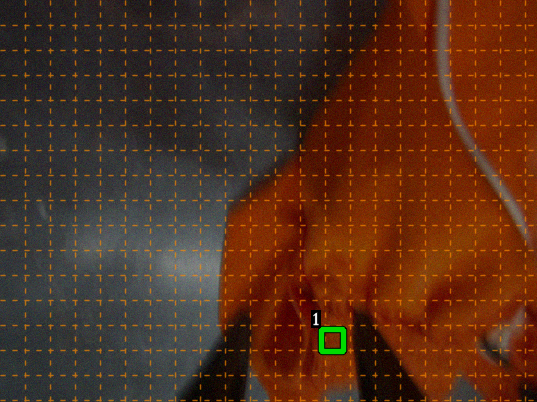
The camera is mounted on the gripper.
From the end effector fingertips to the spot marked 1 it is 63mm.
